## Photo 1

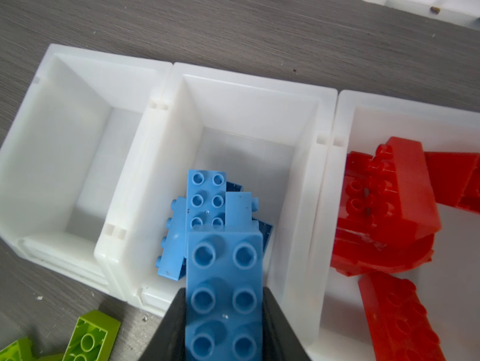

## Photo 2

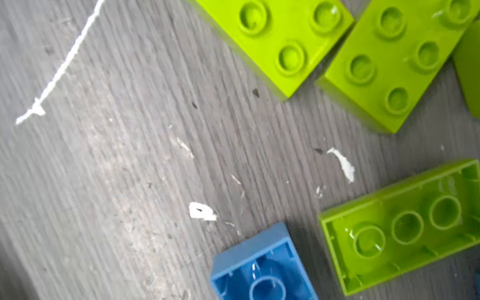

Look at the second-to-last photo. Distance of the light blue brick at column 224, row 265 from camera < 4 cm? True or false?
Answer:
false
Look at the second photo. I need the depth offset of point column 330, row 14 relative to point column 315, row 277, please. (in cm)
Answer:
about -2.6 cm
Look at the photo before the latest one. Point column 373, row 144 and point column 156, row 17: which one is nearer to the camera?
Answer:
point column 373, row 144
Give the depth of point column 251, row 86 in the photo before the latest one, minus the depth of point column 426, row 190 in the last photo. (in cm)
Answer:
2.6 cm
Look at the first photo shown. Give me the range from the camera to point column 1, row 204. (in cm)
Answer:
about 14.6 cm
